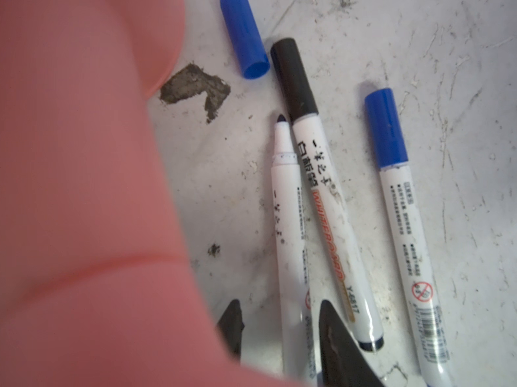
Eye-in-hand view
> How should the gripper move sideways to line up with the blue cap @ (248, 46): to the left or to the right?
Left
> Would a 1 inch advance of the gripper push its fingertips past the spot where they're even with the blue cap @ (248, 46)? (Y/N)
N
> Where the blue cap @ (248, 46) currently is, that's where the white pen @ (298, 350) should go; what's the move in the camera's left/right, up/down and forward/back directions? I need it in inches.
Left by 0.9 inches / up by 5.0 inches / forward by 0.0 inches
